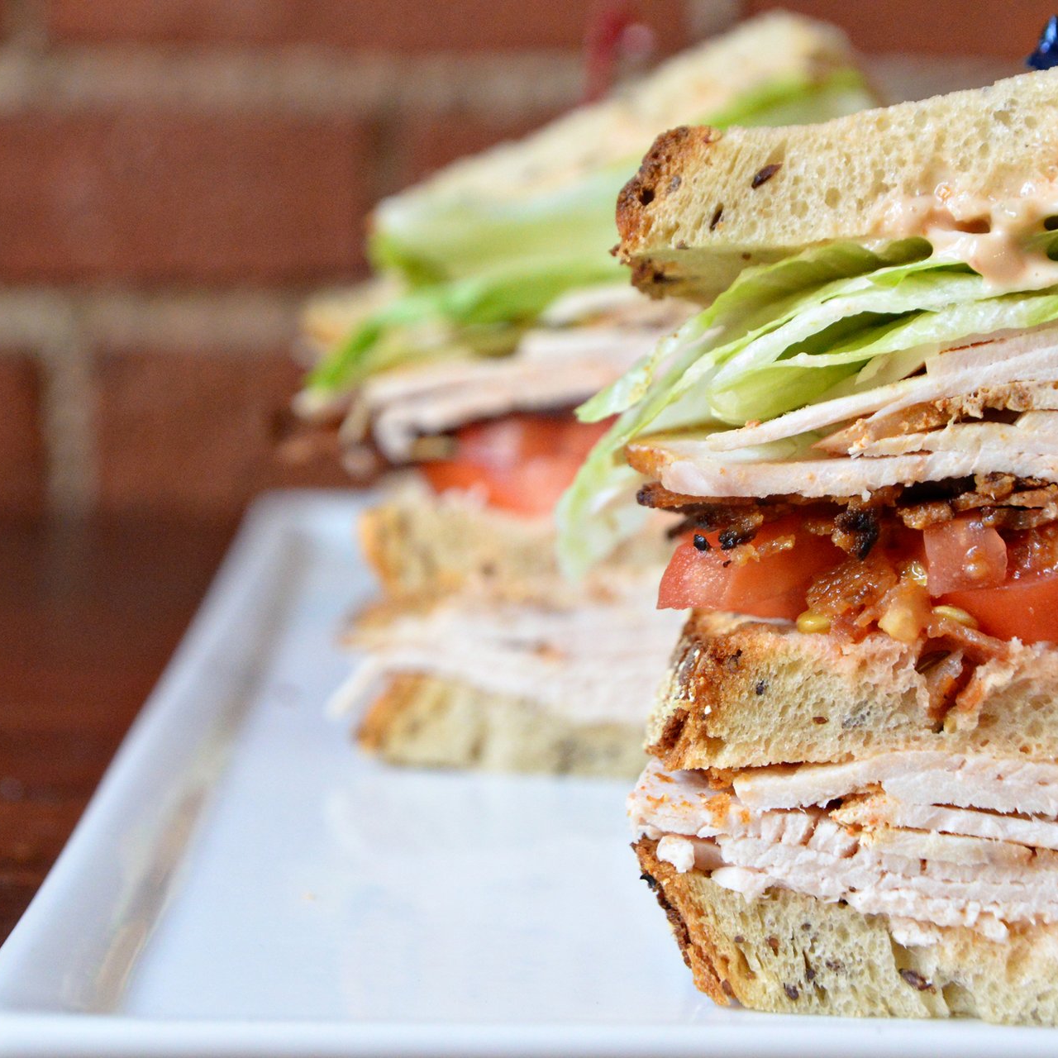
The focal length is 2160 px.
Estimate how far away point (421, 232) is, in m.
0.40
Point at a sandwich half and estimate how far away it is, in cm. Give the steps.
Location: (510, 427)
Edge pixels: (427, 764), (663, 65)
Span in pixels = √((663 - 427)² + (764 - 65)²) = 738 px
Actual span ≈ 13.2 cm
Depth = focal length × actual span / span in pixels = 2160 × 13.2 / 738 = 38.6 cm
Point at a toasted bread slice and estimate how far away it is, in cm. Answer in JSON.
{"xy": [937, 165], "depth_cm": 25.6}
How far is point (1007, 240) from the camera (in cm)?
25.1
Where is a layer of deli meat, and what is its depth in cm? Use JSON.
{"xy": [996, 854], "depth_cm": 26.8}
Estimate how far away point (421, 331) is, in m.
0.40
